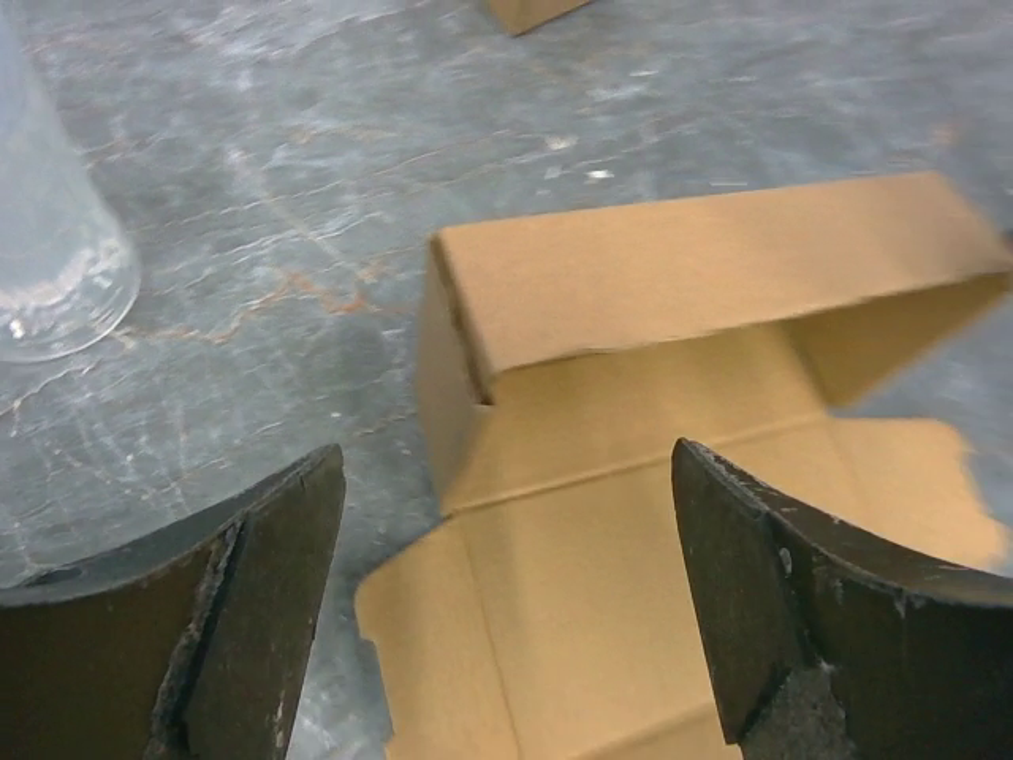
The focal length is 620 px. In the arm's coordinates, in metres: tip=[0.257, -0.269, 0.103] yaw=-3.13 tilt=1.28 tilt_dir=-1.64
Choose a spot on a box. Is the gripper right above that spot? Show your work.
Box: at (589, 339)
Where the gripper would land: (452, 523)
Error right in the picture ≈ 0.018 m
Error up in the picture ≈ 0.029 m
Picture right, in the arm's axes = (cos(yaw), sin(yaw)) = (cos(-3.13), sin(-3.13)) = (-1.000, -0.012)
Picture up, in the arm's axes = (-sin(yaw), cos(yaw)) = (0.012, -1.000)
Move = error right × picture right + error up × picture up = 0.018 × (-1.000, -0.012) + 0.029 × (0.012, -1.000) = (-0.018, -0.029) m
New position = tip + move = (0.257, -0.269) + (-0.018, -0.029) = (0.239, -0.298) m
Length of the move = √((-0.018)² + (-0.029)²) = 0.034 m
Lined up (within 0.02 m)? 0.034 ≥ 0.02, so no
